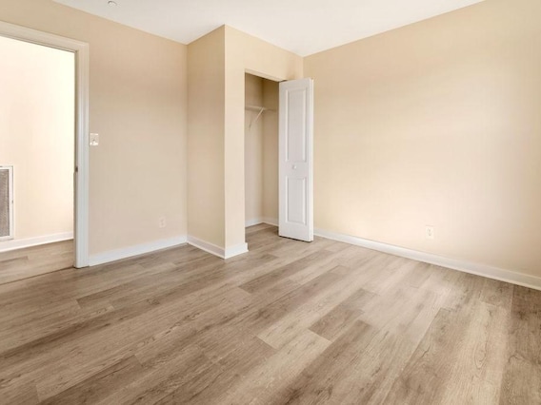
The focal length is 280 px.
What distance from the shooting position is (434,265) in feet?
9.49

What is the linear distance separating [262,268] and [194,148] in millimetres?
1739

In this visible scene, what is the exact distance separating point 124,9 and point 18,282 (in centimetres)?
271

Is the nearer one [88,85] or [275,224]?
[88,85]

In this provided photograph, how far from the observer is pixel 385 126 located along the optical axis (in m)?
3.21

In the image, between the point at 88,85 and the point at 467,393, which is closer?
the point at 467,393

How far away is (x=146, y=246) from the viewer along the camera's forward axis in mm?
3321

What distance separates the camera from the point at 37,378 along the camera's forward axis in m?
1.39

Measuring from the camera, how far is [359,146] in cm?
347

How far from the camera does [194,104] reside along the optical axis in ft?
11.3

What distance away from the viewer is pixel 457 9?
2643 mm

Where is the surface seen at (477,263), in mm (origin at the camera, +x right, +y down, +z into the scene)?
(2011, 596, 2676)

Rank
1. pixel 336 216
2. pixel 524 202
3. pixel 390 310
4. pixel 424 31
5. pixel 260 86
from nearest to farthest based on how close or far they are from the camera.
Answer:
pixel 390 310
pixel 524 202
pixel 424 31
pixel 336 216
pixel 260 86

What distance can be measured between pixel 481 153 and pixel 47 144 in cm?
498

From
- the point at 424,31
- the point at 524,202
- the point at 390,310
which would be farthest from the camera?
the point at 424,31

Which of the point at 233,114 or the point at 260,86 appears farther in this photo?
the point at 260,86

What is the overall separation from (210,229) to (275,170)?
6.05 feet

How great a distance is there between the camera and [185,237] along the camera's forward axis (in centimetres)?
368

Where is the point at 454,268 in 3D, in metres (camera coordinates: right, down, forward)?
(1.87, 0.67, 2.79)

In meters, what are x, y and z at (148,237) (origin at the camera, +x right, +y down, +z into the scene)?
(-1.46, 0.42, 3.35)

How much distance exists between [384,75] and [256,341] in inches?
121

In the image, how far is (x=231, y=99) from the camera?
309 centimetres

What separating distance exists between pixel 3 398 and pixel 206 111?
2848mm
